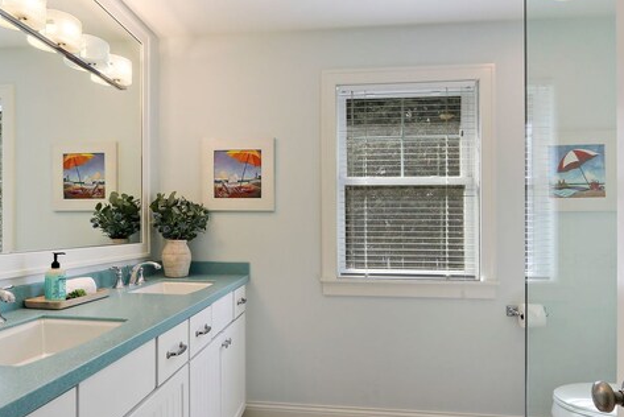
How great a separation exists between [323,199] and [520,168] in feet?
3.81

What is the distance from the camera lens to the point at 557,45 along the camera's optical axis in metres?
1.45

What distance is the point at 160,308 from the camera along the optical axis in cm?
159

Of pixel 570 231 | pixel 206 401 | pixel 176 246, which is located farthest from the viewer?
pixel 176 246

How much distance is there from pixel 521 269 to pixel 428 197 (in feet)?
2.21

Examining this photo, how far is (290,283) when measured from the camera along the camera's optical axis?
2.59 m

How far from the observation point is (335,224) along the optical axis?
257cm

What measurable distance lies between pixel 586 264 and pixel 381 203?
53.7 inches

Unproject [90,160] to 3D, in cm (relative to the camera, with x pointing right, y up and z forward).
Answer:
(-109, 24, 198)

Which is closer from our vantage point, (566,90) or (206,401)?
(566,90)

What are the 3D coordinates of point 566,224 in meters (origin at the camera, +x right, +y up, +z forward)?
(0.85, -0.06, 1.45)

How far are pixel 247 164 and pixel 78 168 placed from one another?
99cm

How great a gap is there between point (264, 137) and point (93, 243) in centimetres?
116

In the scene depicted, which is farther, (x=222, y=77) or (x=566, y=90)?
(x=222, y=77)

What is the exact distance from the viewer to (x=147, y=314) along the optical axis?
149 cm

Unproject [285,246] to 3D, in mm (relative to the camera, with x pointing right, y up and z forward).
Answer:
(-170, -235, 2599)

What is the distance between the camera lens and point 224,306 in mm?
2161

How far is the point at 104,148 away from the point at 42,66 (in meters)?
0.51

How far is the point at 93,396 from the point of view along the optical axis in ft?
3.38

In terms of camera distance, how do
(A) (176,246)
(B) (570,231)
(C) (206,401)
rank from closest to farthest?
(B) (570,231) < (C) (206,401) < (A) (176,246)

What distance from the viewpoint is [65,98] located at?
6.00 feet

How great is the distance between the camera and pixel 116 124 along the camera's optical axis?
2.21 metres

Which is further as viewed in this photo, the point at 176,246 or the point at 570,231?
the point at 176,246
